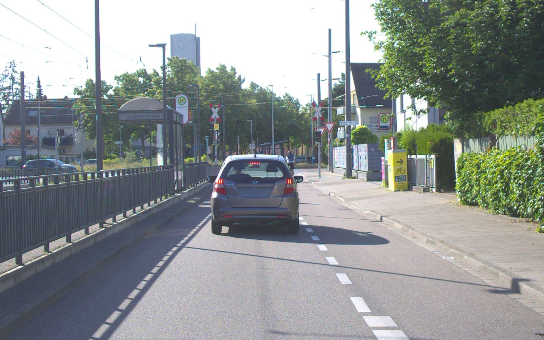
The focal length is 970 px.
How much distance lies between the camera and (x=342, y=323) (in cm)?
876

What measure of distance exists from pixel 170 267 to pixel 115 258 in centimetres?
78

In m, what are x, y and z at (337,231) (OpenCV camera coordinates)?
(1.35, 1.29, 19.53)

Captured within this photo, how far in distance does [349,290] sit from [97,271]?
3146 millimetres

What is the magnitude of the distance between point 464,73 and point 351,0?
32.2 meters

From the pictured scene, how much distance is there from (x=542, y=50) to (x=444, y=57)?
2509 millimetres

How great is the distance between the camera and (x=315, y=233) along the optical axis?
19065 millimetres

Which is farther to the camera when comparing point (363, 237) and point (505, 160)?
point (505, 160)

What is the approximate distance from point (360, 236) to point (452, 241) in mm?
2750

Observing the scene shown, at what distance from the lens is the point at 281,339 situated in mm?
7981

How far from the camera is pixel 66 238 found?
1296cm

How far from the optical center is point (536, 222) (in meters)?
18.5

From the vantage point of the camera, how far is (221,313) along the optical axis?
9247 mm

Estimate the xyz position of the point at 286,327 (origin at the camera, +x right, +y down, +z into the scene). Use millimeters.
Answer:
(146, 1410, 8533)

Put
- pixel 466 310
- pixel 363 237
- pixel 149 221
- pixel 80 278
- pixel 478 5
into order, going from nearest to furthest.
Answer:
pixel 466 310
pixel 80 278
pixel 363 237
pixel 149 221
pixel 478 5

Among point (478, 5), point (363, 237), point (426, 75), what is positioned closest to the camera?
point (363, 237)

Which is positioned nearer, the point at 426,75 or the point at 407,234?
the point at 407,234

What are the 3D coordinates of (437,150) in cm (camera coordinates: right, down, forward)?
(571, -56, 3320)

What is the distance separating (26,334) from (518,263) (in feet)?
22.1

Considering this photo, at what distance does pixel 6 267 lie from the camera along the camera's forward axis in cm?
1071

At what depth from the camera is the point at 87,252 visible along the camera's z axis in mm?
13690

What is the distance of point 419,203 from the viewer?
91.3 feet
